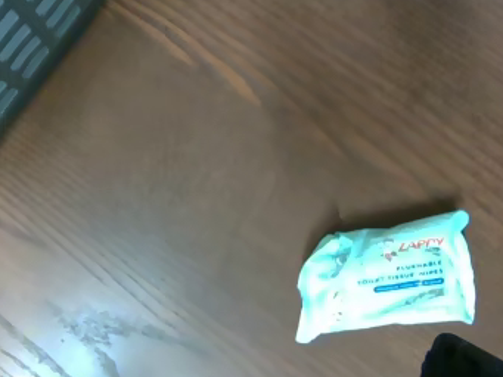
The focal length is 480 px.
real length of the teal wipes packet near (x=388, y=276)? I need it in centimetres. I make the teal wipes packet near (x=388, y=276) about 12.1 centimetres.
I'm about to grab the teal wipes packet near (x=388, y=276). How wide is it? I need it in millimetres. Around 69 millimetres across.
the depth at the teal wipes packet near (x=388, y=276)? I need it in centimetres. The depth is 33.7 centimetres.
